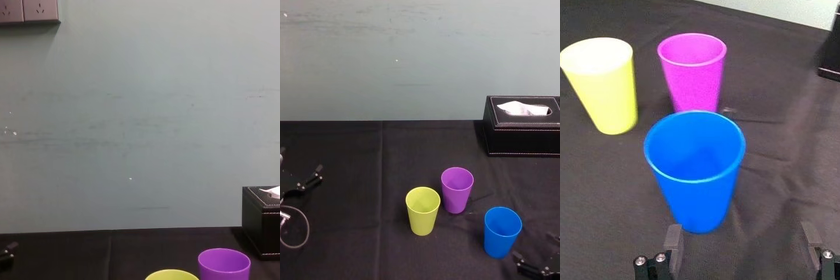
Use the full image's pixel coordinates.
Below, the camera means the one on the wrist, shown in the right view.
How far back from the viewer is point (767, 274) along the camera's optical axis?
0.677ft

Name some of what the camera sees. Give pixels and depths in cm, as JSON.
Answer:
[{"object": "purple cup", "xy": [692, 72], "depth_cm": 25.9}, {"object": "blue cup", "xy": [694, 172], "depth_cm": 24.8}]

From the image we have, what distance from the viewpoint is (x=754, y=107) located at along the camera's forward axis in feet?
1.114

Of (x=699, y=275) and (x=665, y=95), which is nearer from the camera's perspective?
(x=699, y=275)

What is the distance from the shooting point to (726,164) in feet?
0.737

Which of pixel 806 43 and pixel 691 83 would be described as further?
pixel 806 43

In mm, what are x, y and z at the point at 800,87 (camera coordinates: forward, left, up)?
(364, -131, 68)

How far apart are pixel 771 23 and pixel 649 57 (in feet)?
0.745

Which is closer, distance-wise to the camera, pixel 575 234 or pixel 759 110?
pixel 575 234

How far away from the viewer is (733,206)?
0.247m

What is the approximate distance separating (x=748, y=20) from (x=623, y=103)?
0.327 meters

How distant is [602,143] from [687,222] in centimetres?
14.0

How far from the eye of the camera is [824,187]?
0.255 metres

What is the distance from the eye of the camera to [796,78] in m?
0.379

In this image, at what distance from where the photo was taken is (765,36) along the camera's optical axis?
1.529ft

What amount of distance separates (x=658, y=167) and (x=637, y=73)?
0.231m

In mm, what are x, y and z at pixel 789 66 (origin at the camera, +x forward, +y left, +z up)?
(400, -128, 105)

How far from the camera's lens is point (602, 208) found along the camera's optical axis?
0.251m
